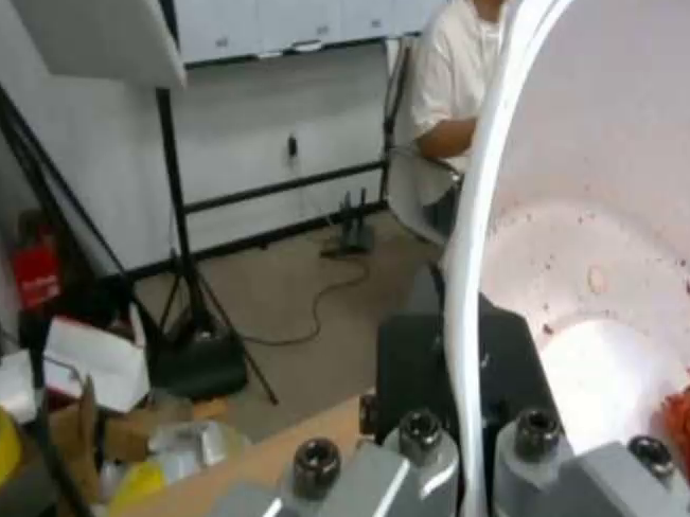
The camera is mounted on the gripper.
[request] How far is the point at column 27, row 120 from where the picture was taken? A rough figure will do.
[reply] 2.48 metres.
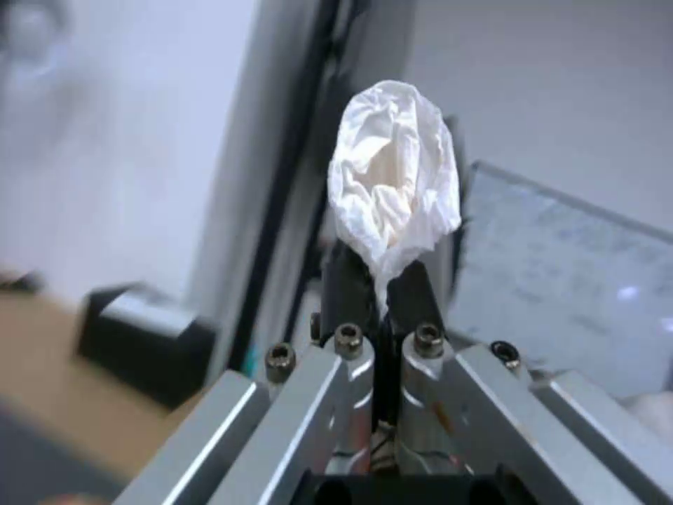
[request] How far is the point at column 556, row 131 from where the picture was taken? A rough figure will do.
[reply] 2.33 metres.
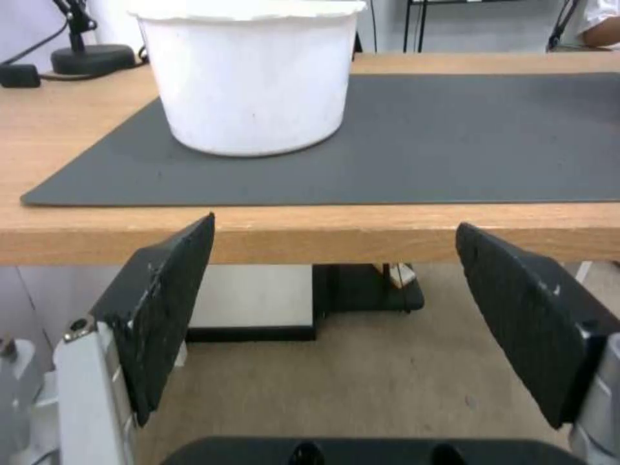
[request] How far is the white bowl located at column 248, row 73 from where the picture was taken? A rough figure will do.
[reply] 0.26 metres.
